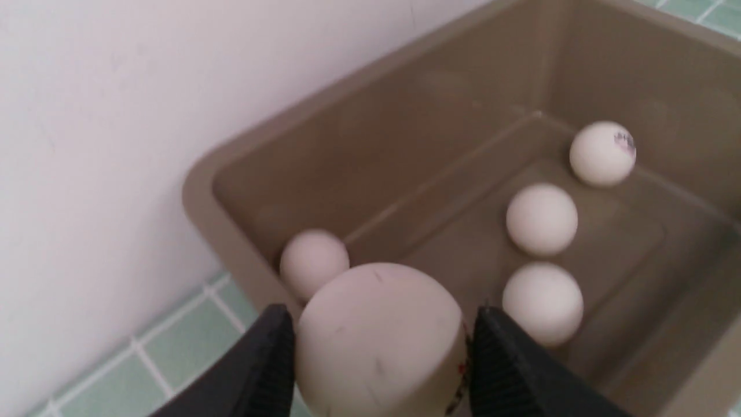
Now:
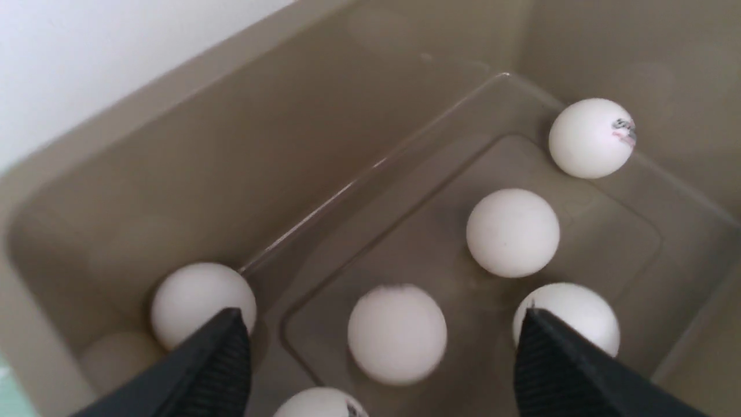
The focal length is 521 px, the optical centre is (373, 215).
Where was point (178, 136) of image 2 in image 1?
[312, 137]
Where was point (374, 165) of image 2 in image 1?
[435, 176]
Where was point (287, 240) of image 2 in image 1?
[371, 226]
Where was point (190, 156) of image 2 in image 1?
[317, 152]
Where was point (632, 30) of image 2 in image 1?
[630, 75]
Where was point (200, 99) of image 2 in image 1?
[328, 113]
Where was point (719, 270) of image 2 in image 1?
[710, 253]
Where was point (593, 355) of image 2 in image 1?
on the gripper
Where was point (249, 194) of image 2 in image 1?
[349, 185]
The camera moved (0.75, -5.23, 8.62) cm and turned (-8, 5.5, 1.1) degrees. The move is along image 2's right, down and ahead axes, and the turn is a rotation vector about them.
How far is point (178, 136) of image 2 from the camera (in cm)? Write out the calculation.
In image 1: (312, 137)
Lens distortion: small
Corrected for the turn = (312, 137) rotated by (8, -5.5, -1.1) degrees = (255, 60)
Parallax in x = 255 - 178 = 77 px
Pixels from centre = 255 - 373 = -118 px
Depth = (focal length · move right - pixels from centre · move ahead) / parallax = (521 · 0.75 - (-118) · 8.62) / 77 = (390.75 - (-1017.16)) / 77 = 1407.91 / 77 = 18.3 cm
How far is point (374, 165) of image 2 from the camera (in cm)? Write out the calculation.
In image 1: (435, 176)
Lens distortion: small
Corrected for the turn = (435, 176) rotated by (8, -5.5, -1.1) degrees = (384, 101)
Parallax in y = 101 - 165 = -64 px
Pixels from centre = 101 - 215 = -114 px
Depth = (focal length · move down - pixels from centre · move ahead) / parallax = (521 · (-5.23) - (-114) · 8.62) / (-64) = (-2724.83 - (-982.68)) / (-64) = -1742.15 / (-64) = 27.2 cm
